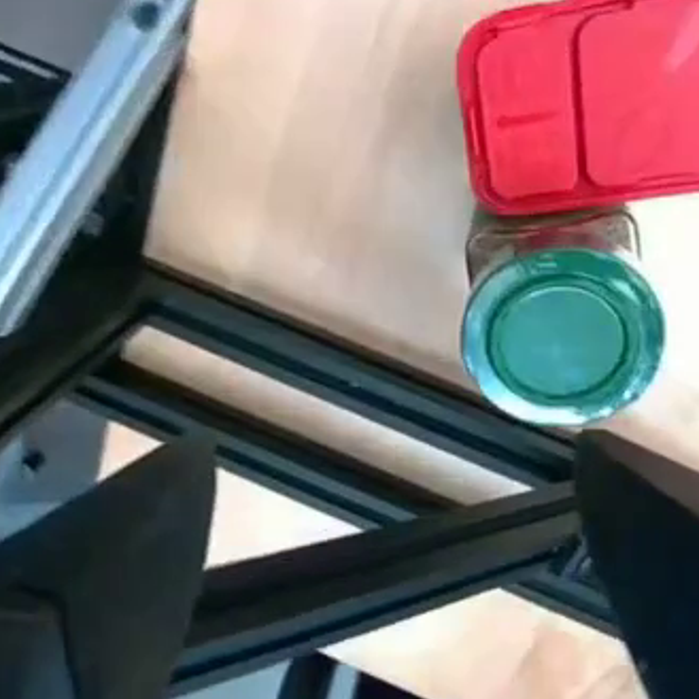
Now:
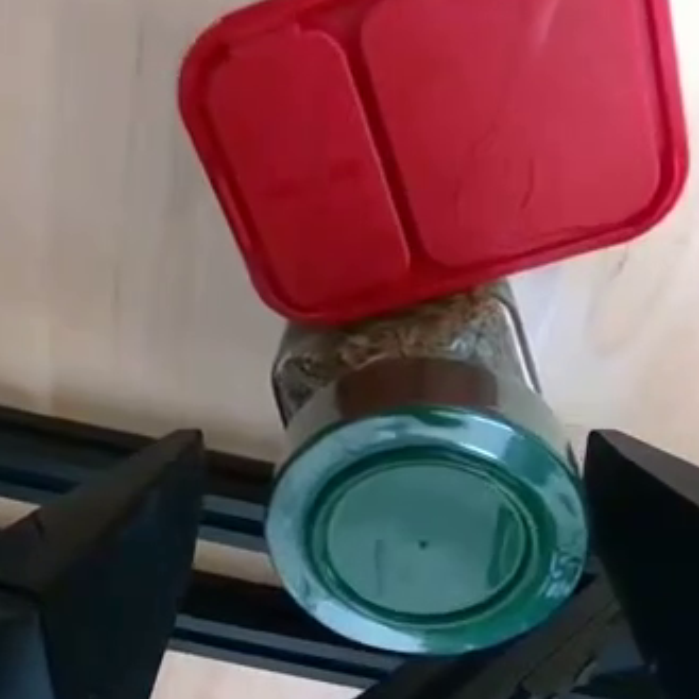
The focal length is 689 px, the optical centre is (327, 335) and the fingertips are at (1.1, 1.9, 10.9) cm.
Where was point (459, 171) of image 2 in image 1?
[621, 127]
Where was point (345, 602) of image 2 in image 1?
[505, 381]
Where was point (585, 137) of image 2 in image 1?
out of view
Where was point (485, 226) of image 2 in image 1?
[630, 164]
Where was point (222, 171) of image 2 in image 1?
[474, 106]
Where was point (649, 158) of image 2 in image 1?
out of view
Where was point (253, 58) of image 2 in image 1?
[511, 40]
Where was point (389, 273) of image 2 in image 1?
[562, 185]
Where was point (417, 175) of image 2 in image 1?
[595, 125]
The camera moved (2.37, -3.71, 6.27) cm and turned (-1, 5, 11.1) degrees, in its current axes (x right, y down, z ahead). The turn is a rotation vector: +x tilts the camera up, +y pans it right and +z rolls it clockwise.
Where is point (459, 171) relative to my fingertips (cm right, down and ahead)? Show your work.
Same point in image 1: (621, 127)
Lens distortion: small
Corrected for the turn = (621, 127) rotated by (1, -5, -11.1) degrees = (509, 74)
Disparity in y = 74 − 171 = -97 px
Pixels from centre = 74 − 335 = -261 px
Depth = (focal length × move down − pixels from centre × move ahead) / disparity = (689 × (-3.71) − (-261) × 6.27) / (-97) = (-2556.19 − (-1636.47)) / (-97) = -919.72 / (-97) = 9.5 cm
Right of the camera = (x − centre x) × depth / focal length = (459 − 327) × 9.5 / 689 = 1.8 cm
Down from the camera = (y − centre y) × depth / focal length = (171 − 335) × 9.5 / 689 = -2.3 cm
From the fingertips = (right, down, depth) − fingertips = (1.8, -2.3, 9.5) − (1.1, 1.9, 10.9) = (0.7, -4.2, -1.4) cm
Between the fingers? no
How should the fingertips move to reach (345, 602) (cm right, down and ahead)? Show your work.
Same point in image 1: (505, 381)
Lens distortion: small
Corrected for the turn = (505, 381) rotated by (1, -5, -11.1) degrees = (447, 340)
Disparity in y = 340 − 602 = -262 px
Pixels from centre = 340 − 335 = 5 px
Depth = (focal length × move down − pixels from centre × move ahead) / disparity = (689 × (-3.71) − 5 × 6.27) / (-262) = (-2556.19 − 31.35) / (-262) = -2587.54 / (-262) = 9.9 cm
Right of the camera = (x − centre x) × depth / focal length = (345 − 327) × 9.9 / 689 = 0.3 cm
Down from the camera = (y − centre y) × depth / focal length = (602 − 335) × 9.9 / 689 = 3.8 cm
From the fingertips = (right, down, depth) − fingertips = (0.3, 3.8, 9.9) − (1.1, 1.9, 10.9) = (-0.8, 1.9, -1.0) cm
Between the fingers? maybe
